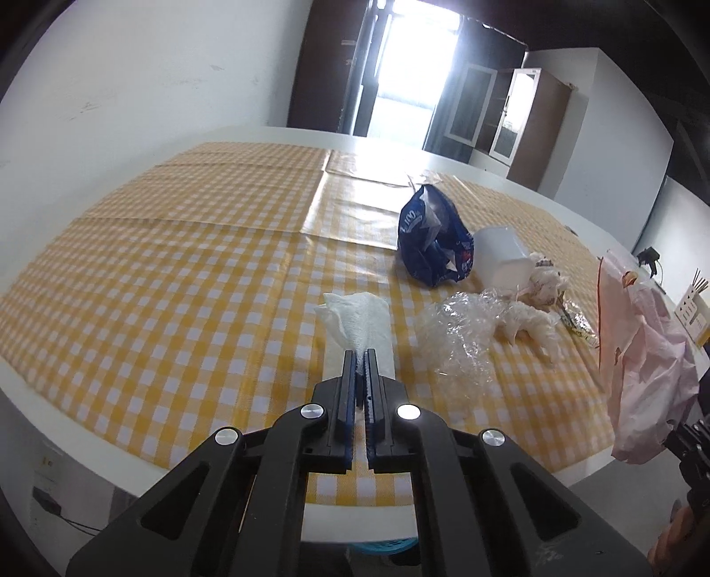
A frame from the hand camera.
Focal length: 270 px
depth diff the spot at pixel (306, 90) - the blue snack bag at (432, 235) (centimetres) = 154.0
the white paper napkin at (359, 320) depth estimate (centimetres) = 14.7
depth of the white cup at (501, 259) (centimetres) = 25.9
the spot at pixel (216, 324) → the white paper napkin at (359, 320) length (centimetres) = 11.7
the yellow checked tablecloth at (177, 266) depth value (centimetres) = 22.7
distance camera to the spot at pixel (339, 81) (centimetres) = 176.3
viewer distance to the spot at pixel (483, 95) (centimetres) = 229.8
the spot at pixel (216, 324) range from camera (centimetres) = 18.9
